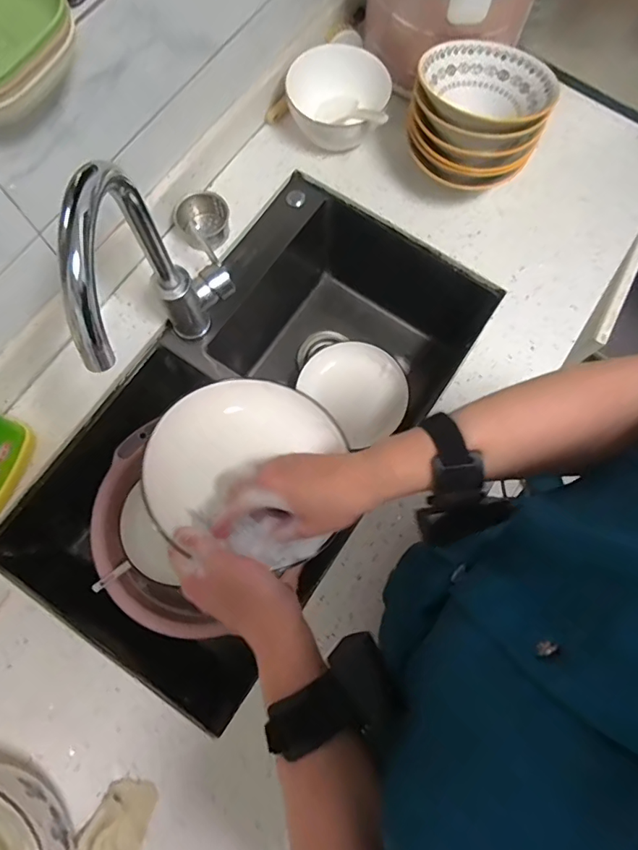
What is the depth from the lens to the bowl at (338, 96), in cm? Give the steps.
Edges: (338, 43), (338, 152)
True size across the line of sight ≈ 16.0 cm
Size in pixels = 152 − 43 = 109 px
Focal length ≈ 480 px
Depth = focal length × true size ÷ size in pixels = 480 × 16.0 ÷ 109 = 70.5 cm
